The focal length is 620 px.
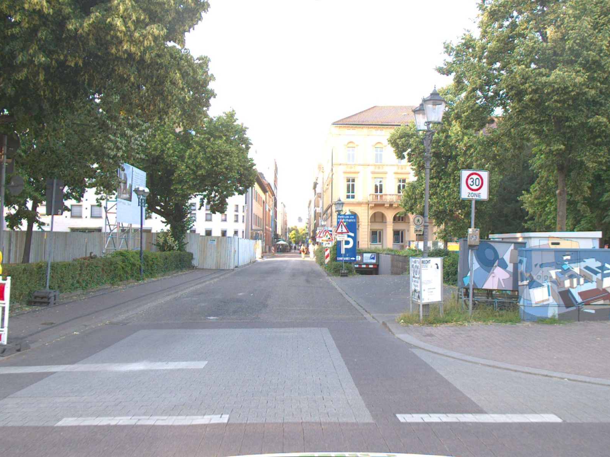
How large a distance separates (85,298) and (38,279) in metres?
1.95

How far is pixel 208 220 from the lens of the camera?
76.4 m

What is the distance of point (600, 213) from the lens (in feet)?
103

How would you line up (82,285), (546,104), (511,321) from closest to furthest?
1. (511,321)
2. (82,285)
3. (546,104)

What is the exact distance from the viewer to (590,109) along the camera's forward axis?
23.0 meters

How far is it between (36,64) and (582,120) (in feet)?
60.8

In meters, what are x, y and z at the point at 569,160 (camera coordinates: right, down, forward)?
(11.08, -2.74, 25.62)

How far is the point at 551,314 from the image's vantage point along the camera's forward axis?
12.2m

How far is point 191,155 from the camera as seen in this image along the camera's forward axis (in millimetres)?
33990

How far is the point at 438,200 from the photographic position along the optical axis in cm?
4499

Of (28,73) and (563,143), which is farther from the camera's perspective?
(563,143)

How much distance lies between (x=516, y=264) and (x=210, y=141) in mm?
26258

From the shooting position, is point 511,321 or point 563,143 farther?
point 563,143

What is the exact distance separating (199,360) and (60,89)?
6.58m

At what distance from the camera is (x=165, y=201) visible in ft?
129

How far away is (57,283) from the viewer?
17.3 m

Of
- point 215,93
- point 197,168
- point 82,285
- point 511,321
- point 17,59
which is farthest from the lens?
point 197,168

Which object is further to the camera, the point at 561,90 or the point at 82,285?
the point at 561,90

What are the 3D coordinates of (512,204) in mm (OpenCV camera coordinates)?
(17085, -1858, 50254)

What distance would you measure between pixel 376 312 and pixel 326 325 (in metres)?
2.93

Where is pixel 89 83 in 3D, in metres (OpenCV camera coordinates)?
(-4.23, -2.72, 12.17)

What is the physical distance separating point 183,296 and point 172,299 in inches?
77.9

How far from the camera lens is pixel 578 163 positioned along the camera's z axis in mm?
25553
